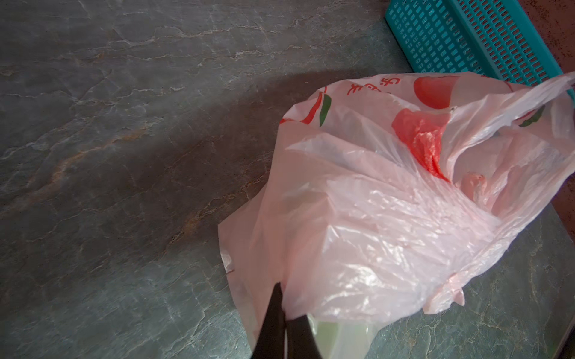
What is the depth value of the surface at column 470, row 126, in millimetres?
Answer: About 105 millimetres.
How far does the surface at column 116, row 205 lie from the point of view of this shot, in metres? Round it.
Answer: About 0.18 metres.
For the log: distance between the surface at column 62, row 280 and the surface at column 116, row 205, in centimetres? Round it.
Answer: About 6 centimetres.
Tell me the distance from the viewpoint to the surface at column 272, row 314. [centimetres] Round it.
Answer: About 7 centimetres.
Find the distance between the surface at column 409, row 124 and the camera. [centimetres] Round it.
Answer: About 10 centimetres.
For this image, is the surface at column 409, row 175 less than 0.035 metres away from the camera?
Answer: No.
